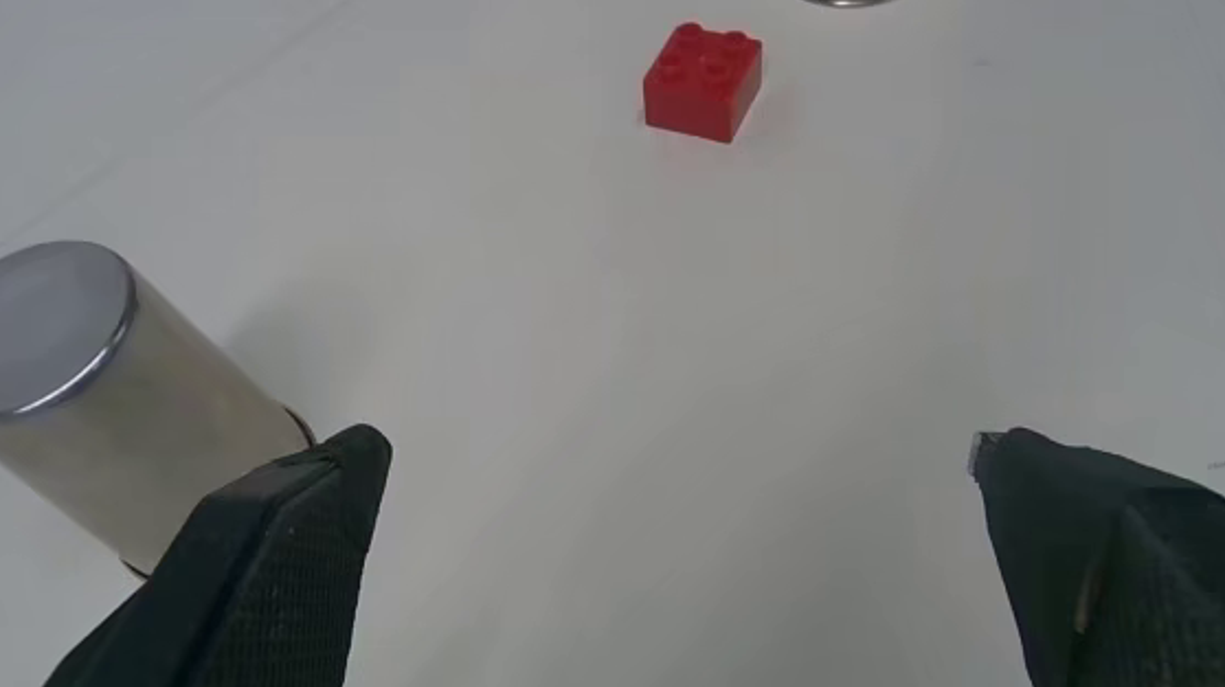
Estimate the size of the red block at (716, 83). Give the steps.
Physical size ≈ 3.7 cm
Edge pixels: (651, 68), (756, 93)
Size in the image = √((756 − 651)² + (93 − 68)²) = 108 px
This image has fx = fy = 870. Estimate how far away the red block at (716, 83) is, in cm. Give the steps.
Distance = focal length × physical size ÷ size in the image = 870 × 3.7 ÷ 108 = 29.8 cm
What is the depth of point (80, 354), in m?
0.176
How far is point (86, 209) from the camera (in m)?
0.313
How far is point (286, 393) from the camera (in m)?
0.255
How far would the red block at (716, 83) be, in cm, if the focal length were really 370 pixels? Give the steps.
Distance = focal length × physical size ÷ size in the image = 370 × 3.7 ÷ 108 = 12.7 cm
